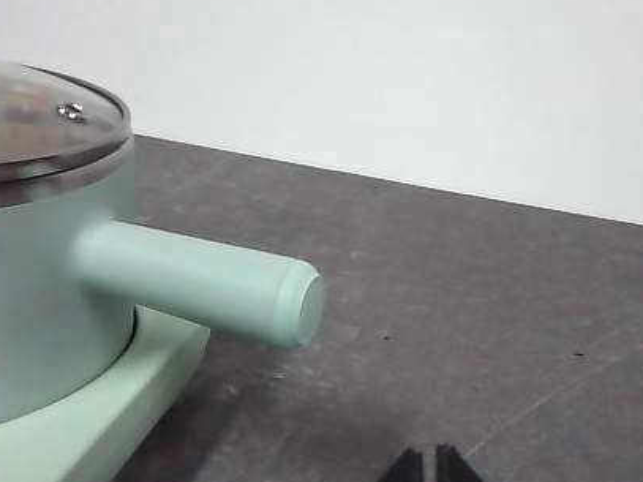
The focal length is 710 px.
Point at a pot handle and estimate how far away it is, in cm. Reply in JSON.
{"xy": [266, 296], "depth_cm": 23.3}
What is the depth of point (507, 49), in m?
0.667
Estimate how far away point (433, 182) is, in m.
0.730
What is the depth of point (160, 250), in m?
0.245
